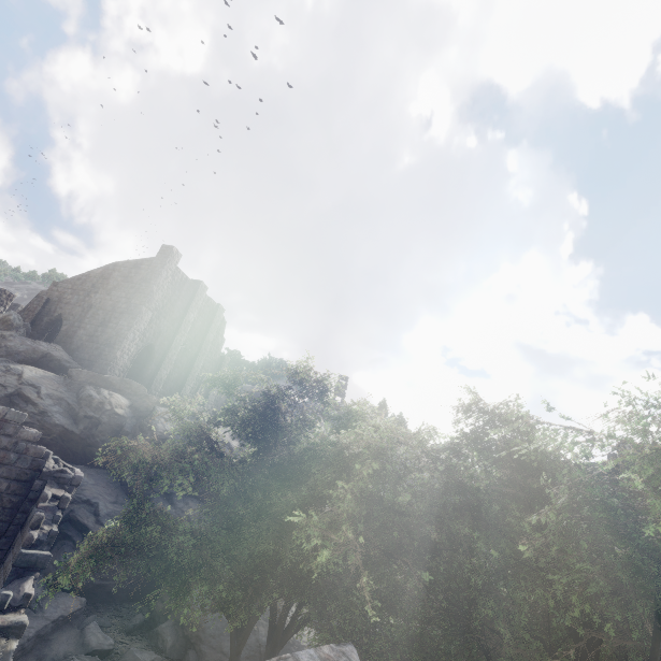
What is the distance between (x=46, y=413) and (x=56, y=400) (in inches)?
45.2

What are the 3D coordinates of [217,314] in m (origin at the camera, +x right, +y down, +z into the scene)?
(-12.37, -1.74, 37.68)

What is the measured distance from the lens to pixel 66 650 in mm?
11880

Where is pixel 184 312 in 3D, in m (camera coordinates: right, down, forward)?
(-13.96, -1.73, 32.83)

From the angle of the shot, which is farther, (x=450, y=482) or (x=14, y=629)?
(x=14, y=629)

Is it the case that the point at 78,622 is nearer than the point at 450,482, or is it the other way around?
the point at 450,482

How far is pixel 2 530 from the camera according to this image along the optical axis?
1149 centimetres

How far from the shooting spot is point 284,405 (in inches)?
416

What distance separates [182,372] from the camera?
112ft

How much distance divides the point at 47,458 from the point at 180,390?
21.7 m

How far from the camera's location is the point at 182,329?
32416mm

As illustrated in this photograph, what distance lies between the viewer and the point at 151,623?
15.2m

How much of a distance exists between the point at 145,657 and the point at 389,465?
571 inches

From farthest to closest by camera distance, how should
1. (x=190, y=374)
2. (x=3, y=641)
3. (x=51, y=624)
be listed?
(x=190, y=374) > (x=51, y=624) > (x=3, y=641)

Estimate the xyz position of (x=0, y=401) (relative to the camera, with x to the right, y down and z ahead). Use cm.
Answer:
(-1715, 370, 1783)

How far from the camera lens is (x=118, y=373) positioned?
86.0 feet

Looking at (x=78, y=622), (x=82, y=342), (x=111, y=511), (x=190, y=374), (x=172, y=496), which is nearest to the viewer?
(x=78, y=622)

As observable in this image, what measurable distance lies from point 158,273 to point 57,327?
11336mm

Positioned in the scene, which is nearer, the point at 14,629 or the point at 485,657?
the point at 485,657

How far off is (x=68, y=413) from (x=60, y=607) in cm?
971

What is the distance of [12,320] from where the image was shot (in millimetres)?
22205

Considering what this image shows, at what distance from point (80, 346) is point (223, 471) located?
24.6 m

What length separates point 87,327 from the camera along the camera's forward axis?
2772 cm
